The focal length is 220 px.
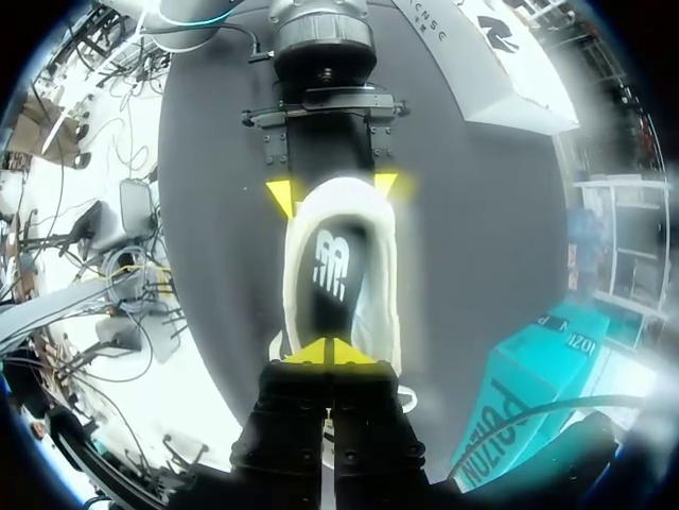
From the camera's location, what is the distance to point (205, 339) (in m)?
0.222

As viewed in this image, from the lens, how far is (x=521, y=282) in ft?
0.875

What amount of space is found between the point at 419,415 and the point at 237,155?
1.447 ft

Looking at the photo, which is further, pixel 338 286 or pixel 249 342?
pixel 249 342

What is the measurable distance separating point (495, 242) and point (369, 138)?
8.81 inches

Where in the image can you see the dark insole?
(326, 271)

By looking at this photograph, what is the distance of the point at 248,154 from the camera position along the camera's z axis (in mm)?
203

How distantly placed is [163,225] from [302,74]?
21.2cm

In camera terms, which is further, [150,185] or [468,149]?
[150,185]

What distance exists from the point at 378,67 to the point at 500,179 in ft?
0.737

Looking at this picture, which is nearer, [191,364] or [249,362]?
[249,362]

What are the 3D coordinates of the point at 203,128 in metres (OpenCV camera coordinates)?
(-0.146, -0.146, 0.192)

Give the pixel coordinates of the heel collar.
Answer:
(373, 219)

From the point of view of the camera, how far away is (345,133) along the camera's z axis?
0.691 feet

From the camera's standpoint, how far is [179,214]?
0.202 meters

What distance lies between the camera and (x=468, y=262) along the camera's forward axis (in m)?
0.247

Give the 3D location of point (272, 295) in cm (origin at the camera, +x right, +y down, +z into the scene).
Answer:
(-6.2, 4.0, 22.4)

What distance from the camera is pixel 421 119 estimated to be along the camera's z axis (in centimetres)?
21.7

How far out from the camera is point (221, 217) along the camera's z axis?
8.20 inches
